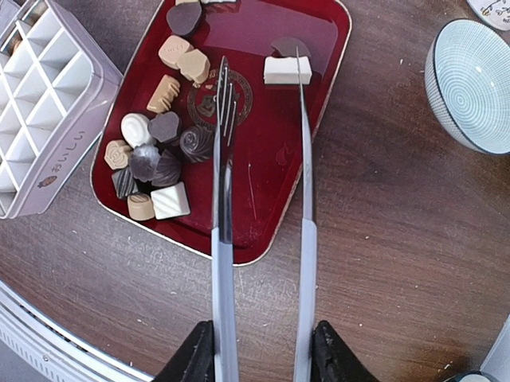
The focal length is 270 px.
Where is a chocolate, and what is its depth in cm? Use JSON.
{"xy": [197, 139], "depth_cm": 19.8}
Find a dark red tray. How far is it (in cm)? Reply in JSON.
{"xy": [240, 31], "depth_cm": 21.1}
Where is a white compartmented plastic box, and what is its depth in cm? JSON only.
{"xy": [59, 81], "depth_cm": 17.4}
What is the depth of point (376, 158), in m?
0.210
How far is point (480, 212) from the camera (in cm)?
20.5
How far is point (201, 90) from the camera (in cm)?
21.3
